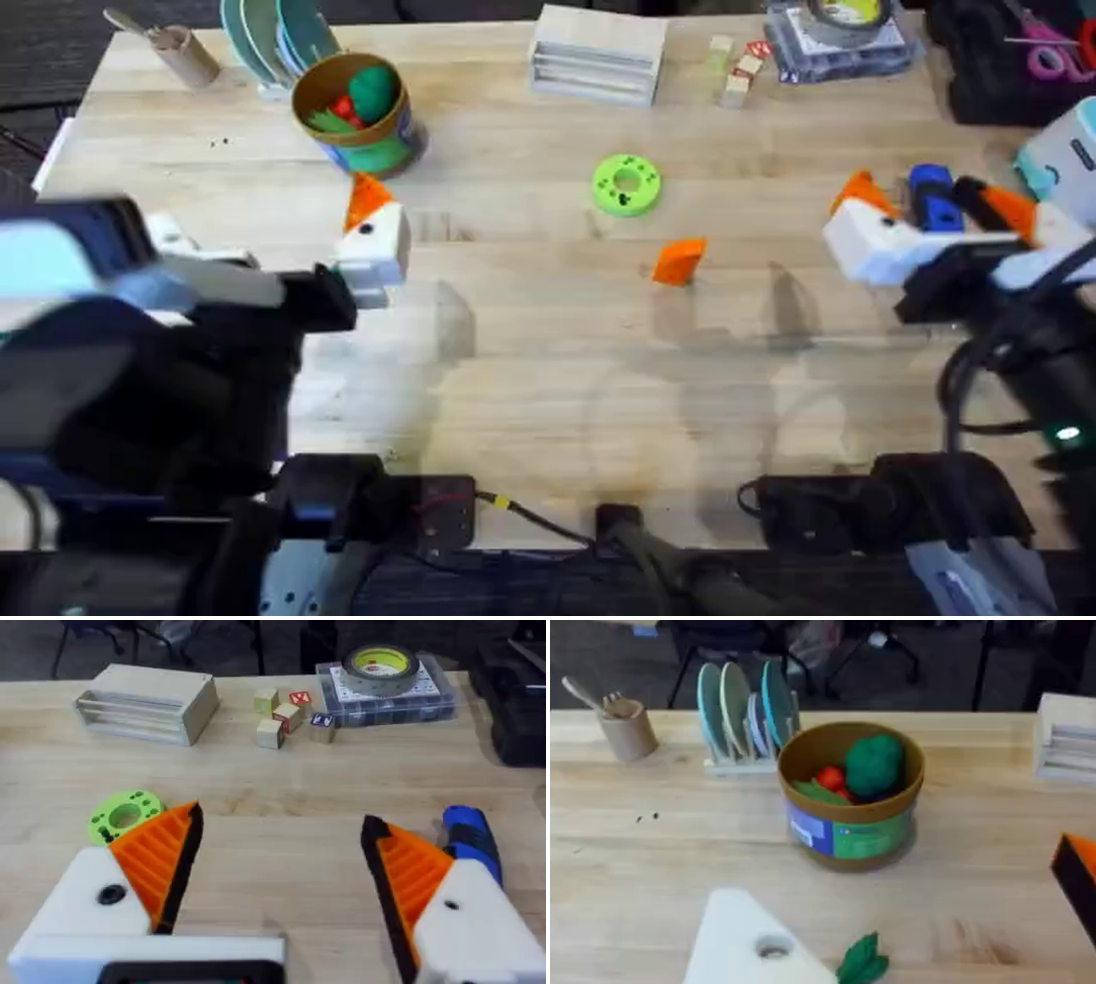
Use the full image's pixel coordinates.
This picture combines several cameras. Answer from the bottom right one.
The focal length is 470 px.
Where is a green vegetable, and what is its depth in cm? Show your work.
Location: (861, 962)
Opposite edges: (851, 947), (870, 982)
Size in pixels = sqrt((870 - 851)^2 + (982 - 947)^2) = 40 px
Real size ≈ 3.2 cm
Depth = focal length * real size / size in pixels = 470 * 3.2 / 40 = 37.6 cm
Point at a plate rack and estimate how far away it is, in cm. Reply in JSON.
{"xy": [741, 766], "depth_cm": 59.0}
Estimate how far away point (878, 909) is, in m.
0.44
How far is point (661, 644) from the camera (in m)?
3.07
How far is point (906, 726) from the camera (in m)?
0.66
